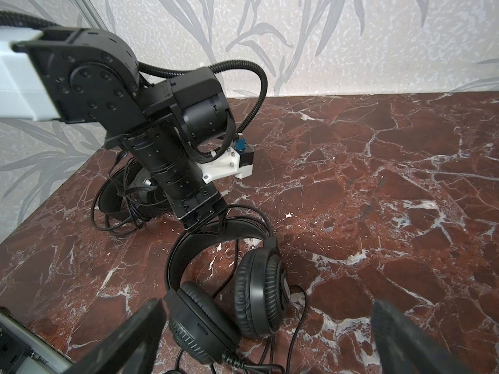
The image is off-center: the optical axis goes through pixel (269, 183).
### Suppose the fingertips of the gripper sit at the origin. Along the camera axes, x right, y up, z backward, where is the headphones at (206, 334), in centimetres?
(-6.4, -10.4, -14.3)

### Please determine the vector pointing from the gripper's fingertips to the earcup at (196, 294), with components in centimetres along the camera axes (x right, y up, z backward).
(-8.2, -7.0, -16.3)

